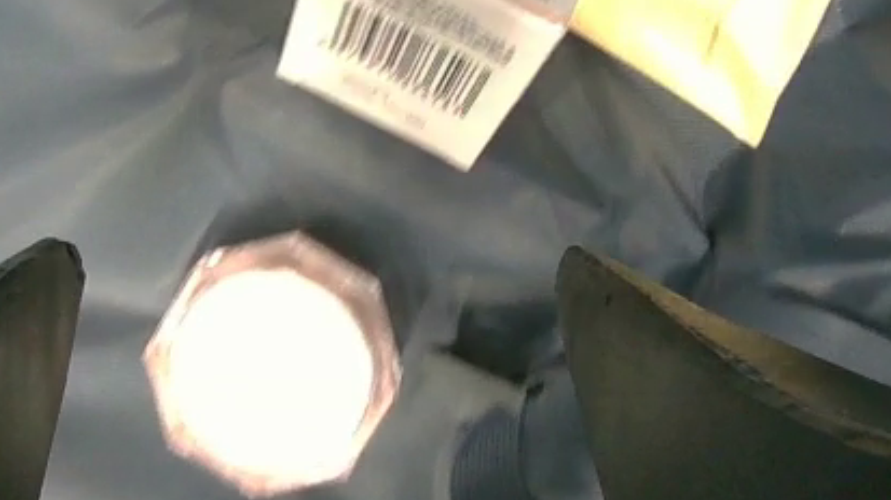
If the cream tube slides left in the image, does the sideways gap between it and the octagonal jar get smaller?
(A) no (B) yes
B
To slide the octagonal jar away from the cream tube, which way should I push it, left or right, from the camera's view?
(A) right (B) left
B
Trimming the image upward from its lower edge, which of the cream tube or the octagonal jar is the last to be trimmed off?
(A) the cream tube (B) the octagonal jar
A
